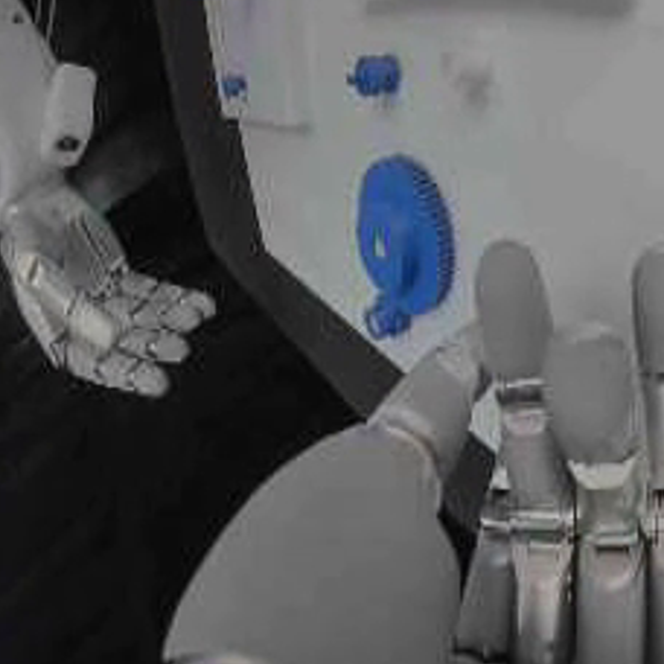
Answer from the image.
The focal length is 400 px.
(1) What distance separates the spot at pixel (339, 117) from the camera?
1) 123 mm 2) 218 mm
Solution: 2
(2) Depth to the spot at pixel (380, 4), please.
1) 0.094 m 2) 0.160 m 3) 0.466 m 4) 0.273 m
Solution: 2
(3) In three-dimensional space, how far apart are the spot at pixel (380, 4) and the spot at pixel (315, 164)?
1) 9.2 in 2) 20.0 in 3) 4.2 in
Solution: 3
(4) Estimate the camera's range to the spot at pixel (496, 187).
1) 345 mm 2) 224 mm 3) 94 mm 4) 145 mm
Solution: 4
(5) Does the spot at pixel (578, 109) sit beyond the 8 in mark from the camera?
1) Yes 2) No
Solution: 2
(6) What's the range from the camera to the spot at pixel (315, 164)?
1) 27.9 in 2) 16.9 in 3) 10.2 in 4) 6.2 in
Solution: 3
